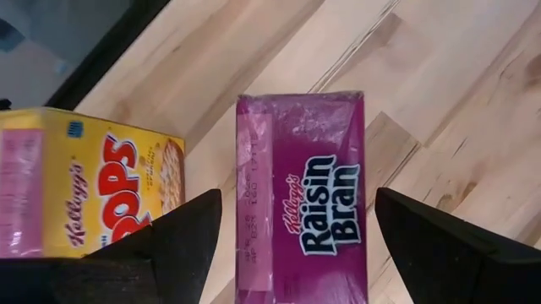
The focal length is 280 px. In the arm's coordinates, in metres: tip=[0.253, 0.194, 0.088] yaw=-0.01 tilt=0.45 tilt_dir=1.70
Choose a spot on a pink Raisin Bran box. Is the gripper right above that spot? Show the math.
Pink Raisin Bran box: at (301, 233)
Going straight down, the gripper lands at: (303, 199)
Offset right in the image ≈ -0.001 m
Offset up in the image ≈ -0.008 m
Image right, in the arm's axes = (cos(yaw), sin(yaw)) = (cos(-0.01), sin(-0.01)) = (1.000, -0.010)
Image up, in the arm's axes = (-sin(yaw), cos(yaw)) = (0.010, 1.000)
Move = offset right × image right + offset up × image up = -0.001 × (1.000, -0.010) + (-0.008) × (0.010, 1.000) = (-0.001, -0.008) m
Goal = tip + move = (0.253, 0.194) + (-0.001, -0.008) = (0.252, 0.186) m
Distance to move = √((-0.001)² + (-0.008)²) = 0.008 m
Lined up (within 0.02 m)? 0.008 < 0.02, so yes
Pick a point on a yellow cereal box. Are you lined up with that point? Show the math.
Yellow cereal box: at (93, 170)
Going straight down, the gripper lands at: (303, 199)
Offset right in the image ≈ -0.090 m
Offset up in the image ≈ 0.011 m
Image right, in the arm's axes = (cos(yaw), sin(yaw)) = (cos(-0.01), sin(-0.01)) = (1.000, -0.010)
Image up, in the arm's axes = (-sin(yaw), cos(yaw)) = (0.010, 1.000)
Move = offset right × image right + offset up × image up = -0.090 × (1.000, -0.010) + 0.011 × (0.010, 1.000) = (-0.090, 0.012) m
Goal = tip + move = (0.253, 0.194) + (-0.090, 0.012) = (0.163, 0.206) m
Distance to move = √((-0.090)² + 0.012²) = 0.091 m
Lined up (within 0.02 m)? 0.091 ≥ 0.02, so no
